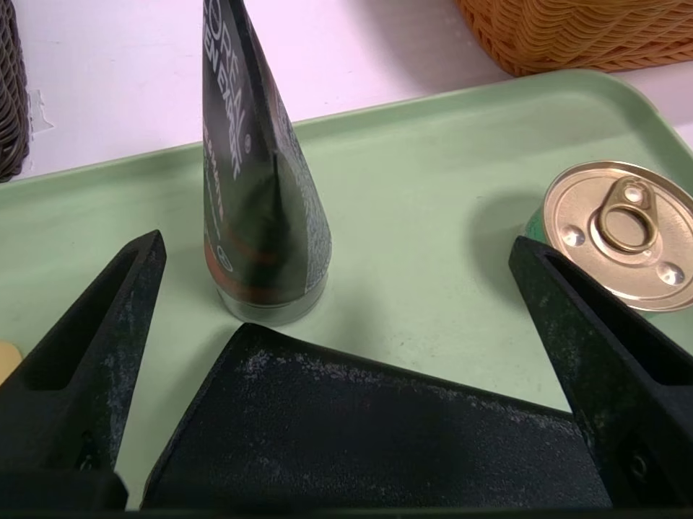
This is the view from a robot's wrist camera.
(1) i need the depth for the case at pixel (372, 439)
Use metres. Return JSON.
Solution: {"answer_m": 0.142}
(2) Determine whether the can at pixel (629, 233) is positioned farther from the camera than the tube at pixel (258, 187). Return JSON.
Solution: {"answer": true}
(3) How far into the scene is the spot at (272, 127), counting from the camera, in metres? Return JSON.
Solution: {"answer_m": 0.084}
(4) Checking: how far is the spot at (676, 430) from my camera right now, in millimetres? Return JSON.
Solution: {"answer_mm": 73}
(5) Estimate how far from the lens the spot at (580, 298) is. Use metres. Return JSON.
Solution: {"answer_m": 0.100}
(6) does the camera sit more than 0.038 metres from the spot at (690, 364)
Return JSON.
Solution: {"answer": true}
